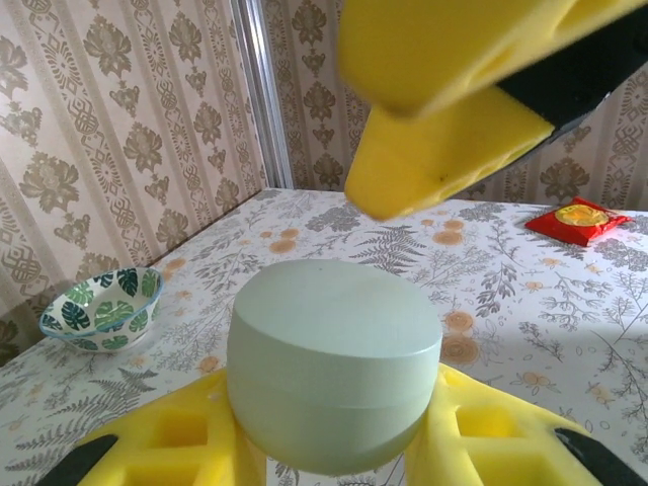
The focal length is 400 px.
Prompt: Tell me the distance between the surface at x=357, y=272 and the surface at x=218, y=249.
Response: 55.5 cm

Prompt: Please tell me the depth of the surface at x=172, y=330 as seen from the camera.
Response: 44.7 cm

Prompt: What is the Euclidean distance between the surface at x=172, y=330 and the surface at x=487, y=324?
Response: 34.1 cm

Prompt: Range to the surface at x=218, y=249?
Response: 60.7 cm

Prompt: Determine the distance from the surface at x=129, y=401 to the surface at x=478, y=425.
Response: 37.9 cm

